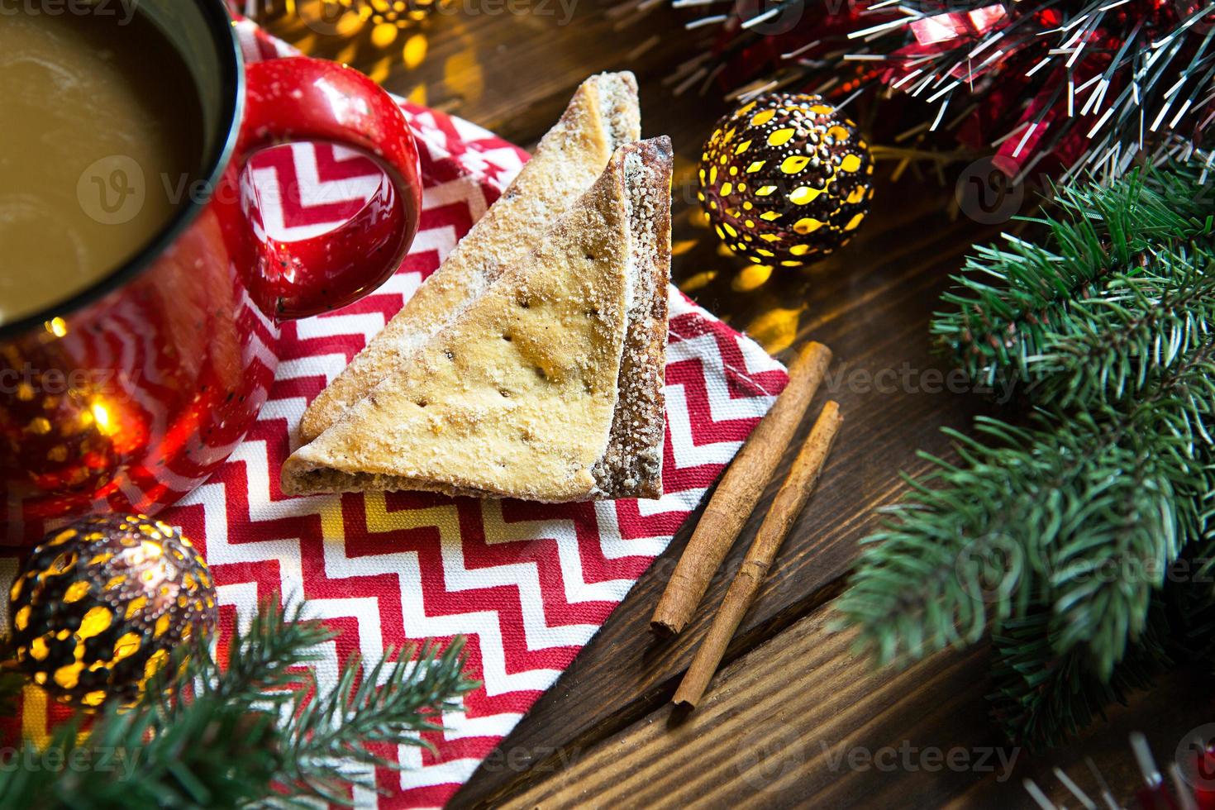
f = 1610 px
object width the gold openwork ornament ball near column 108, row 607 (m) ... 0.044
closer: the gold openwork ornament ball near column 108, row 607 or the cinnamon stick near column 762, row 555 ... gold openwork ornament ball
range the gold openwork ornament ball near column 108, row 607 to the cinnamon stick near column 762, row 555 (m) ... 0.154
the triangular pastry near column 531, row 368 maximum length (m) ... 0.108
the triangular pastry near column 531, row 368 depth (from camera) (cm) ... 37.8
